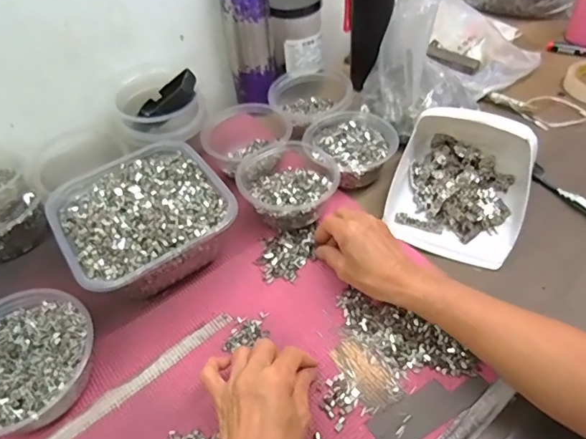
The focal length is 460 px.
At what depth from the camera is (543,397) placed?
36.7cm

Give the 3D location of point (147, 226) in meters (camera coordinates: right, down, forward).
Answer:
(-0.149, 0.007, 0.477)

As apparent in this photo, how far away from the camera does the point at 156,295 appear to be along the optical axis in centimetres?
51.0

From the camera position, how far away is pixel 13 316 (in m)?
0.455

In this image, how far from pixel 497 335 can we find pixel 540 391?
5.3 centimetres

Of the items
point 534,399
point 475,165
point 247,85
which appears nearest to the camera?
point 534,399

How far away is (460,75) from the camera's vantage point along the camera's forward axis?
74.4 centimetres

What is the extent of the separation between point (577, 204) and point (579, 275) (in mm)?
106

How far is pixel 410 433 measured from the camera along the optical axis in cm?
40.0

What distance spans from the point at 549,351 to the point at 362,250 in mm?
174

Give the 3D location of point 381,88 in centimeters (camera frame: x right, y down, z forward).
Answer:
(12.6, -18.6, 65.0)

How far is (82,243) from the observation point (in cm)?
48.1

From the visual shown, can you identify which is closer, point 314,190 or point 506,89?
point 314,190

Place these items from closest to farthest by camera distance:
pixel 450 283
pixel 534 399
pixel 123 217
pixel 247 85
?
1. pixel 534 399
2. pixel 450 283
3. pixel 123 217
4. pixel 247 85

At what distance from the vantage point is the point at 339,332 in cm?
46.6

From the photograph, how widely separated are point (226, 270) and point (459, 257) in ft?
0.868

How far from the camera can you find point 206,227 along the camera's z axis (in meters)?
0.472

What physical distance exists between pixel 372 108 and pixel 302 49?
0.465ft

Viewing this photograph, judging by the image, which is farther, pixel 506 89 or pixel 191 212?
pixel 506 89

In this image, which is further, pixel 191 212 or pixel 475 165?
pixel 475 165

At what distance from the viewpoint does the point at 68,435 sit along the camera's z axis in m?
0.422

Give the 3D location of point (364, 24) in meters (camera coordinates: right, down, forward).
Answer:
(0.106, -0.292, 0.685)

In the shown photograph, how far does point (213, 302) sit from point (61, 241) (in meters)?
0.168
